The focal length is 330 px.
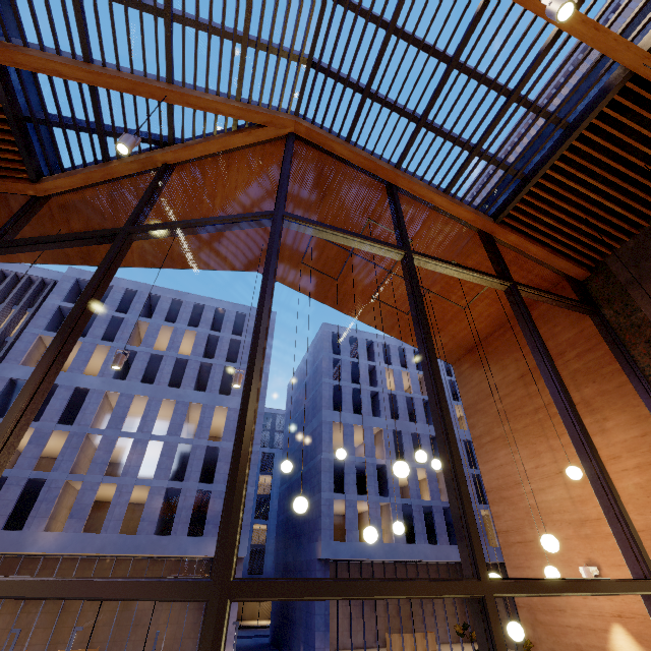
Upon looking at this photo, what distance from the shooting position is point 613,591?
113 inches

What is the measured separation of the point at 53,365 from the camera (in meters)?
3.37

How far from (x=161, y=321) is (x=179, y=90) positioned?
90.0 ft

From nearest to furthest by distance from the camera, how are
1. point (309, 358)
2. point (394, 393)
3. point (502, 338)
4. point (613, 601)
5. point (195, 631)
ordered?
point (613, 601) → point (502, 338) → point (195, 631) → point (394, 393) → point (309, 358)

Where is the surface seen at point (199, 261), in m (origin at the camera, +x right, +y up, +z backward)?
(-3.20, 1.62, -8.28)

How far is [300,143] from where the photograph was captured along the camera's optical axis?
20.9 feet

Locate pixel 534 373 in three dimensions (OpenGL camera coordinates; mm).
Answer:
(4488, -1037, -6988)

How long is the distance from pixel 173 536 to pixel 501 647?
79.8ft

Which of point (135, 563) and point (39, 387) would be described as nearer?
point (39, 387)

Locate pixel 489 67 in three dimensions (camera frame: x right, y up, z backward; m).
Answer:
(2.40, 3.77, -4.76)

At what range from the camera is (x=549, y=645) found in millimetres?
5641

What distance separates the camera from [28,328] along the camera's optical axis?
25.2 meters

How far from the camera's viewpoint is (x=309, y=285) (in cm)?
894

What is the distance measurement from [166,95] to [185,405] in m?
24.6

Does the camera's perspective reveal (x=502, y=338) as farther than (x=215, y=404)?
No

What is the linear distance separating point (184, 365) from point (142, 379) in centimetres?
563

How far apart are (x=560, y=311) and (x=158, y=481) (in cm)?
2509

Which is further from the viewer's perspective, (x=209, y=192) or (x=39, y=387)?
(x=209, y=192)

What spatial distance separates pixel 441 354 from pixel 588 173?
5.32m

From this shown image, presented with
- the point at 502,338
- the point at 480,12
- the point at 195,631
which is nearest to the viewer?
the point at 480,12

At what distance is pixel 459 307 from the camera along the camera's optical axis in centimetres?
807

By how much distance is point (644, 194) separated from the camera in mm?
5234

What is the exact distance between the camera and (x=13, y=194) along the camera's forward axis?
5836mm
